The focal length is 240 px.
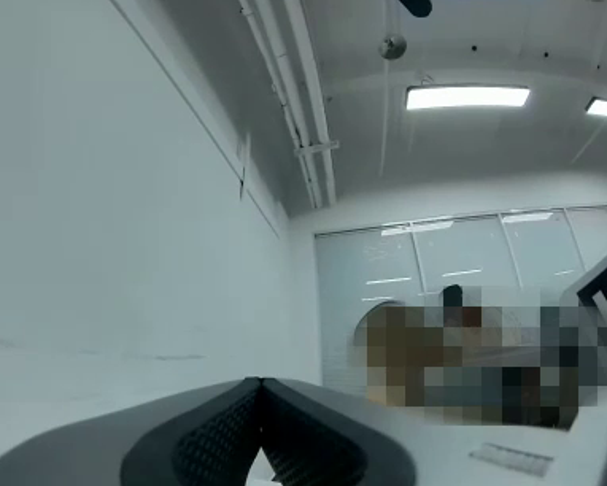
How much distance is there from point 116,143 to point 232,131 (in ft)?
3.40

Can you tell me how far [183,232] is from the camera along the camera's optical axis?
80.7 cm

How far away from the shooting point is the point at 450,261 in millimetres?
2220

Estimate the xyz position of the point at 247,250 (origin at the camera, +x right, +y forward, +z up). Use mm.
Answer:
(-329, 1380, -39)

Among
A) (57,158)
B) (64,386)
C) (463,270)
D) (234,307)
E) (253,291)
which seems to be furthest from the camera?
(463,270)

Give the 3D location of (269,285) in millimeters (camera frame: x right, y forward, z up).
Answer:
(-241, 1690, -302)

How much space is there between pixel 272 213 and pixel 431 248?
5.121 ft

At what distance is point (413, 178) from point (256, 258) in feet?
6.60

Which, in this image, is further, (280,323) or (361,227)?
(361,227)

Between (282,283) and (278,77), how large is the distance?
60.44 inches

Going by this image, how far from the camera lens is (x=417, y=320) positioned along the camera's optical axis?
214mm

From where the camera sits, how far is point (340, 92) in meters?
2.19

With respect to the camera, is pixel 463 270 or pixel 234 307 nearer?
pixel 234 307

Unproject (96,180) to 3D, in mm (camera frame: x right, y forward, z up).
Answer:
(-505, 458, 174)

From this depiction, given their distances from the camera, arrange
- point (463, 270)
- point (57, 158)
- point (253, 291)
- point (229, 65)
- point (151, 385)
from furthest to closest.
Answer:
point (463, 270)
point (229, 65)
point (253, 291)
point (151, 385)
point (57, 158)

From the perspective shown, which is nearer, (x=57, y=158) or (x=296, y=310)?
(x=57, y=158)

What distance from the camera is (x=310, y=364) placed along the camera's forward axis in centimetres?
199.2

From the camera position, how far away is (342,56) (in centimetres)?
192.5

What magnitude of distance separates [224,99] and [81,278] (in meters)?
1.43

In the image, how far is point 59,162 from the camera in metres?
0.36

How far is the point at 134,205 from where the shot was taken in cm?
58.4

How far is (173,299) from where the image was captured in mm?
702

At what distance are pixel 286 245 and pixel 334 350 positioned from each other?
1091 millimetres
